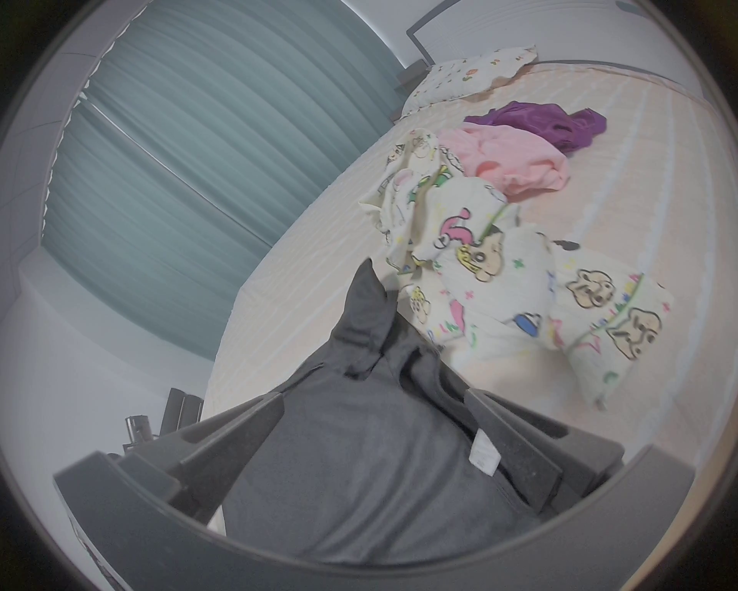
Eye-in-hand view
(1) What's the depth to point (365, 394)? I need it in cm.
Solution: 20.8 centimeters
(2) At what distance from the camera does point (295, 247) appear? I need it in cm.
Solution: 76.4 centimeters
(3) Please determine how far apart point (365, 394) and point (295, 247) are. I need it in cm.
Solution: 69.8 centimeters
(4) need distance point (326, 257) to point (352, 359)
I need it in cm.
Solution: 30.9 centimeters
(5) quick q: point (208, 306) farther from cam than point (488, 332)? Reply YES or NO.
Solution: YES
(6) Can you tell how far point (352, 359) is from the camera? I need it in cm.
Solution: 24.6 centimeters
